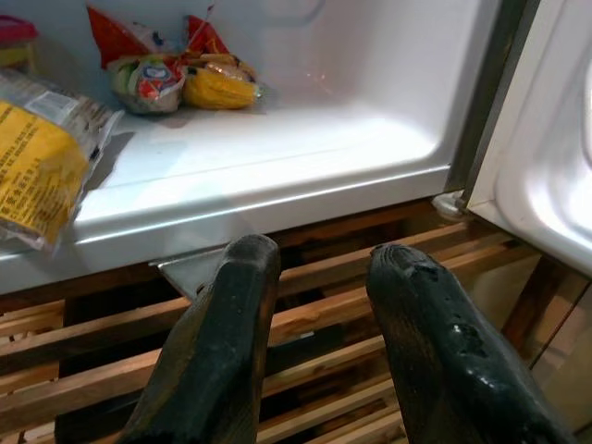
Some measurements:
Operator: Using depth, how far is the surface at x=586, y=363 from the surface at x=342, y=410?
A. 441 millimeters
B. 1399 millimeters
C. 248 millimeters
D. 786 millimeters
Robot: C.
Operator: Do you think the surface at x=492, y=42 or the surface at x=230, y=80 is closer to the camera?
A. the surface at x=230, y=80
B. the surface at x=492, y=42
Robot: B.
Operator: How far off is the surface at x=446, y=131 from whoever took this picture?
A. 148 millimeters
B. 420 millimeters
C. 250 millimeters
Robot: C.
